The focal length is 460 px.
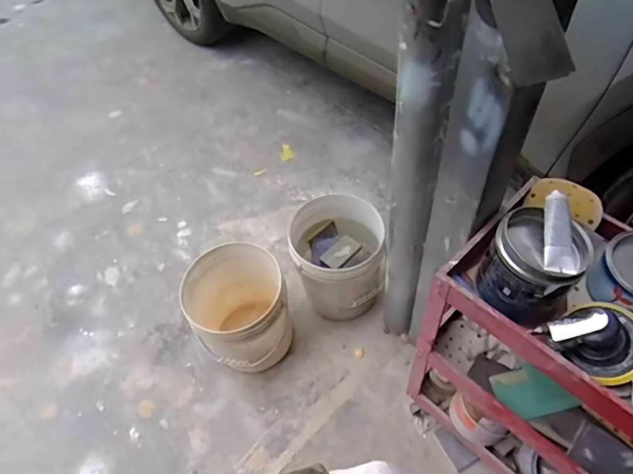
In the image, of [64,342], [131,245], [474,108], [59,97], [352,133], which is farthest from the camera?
[59,97]

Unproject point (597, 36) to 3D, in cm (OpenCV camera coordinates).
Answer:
(63.1, -45.0, 101.1)

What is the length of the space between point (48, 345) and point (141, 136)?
3.197ft

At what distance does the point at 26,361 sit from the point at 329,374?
3.320ft

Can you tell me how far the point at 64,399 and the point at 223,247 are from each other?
72.9 centimetres

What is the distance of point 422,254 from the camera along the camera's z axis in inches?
42.99

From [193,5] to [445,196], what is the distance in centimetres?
190.8

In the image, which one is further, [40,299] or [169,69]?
[169,69]

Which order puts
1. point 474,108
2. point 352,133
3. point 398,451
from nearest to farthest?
point 474,108 < point 398,451 < point 352,133

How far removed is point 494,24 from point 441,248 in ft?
1.671

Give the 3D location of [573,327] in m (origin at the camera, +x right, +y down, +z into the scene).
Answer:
(0.406, 0.143, 0.713)

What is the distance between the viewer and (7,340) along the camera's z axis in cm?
161.7

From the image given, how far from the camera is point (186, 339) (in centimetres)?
156.6

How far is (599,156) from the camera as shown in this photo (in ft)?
4.079

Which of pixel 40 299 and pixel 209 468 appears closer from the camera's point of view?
pixel 209 468

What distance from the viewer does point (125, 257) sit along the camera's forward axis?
177.7 cm

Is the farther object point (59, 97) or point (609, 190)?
point (59, 97)

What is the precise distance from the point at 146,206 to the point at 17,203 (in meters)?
0.543

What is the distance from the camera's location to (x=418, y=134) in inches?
32.32

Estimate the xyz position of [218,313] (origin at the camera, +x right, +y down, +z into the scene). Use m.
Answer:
(-0.304, 0.239, 1.460)

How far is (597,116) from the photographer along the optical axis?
115.2 cm

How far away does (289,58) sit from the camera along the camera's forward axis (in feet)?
7.450

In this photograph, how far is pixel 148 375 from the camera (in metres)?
1.517
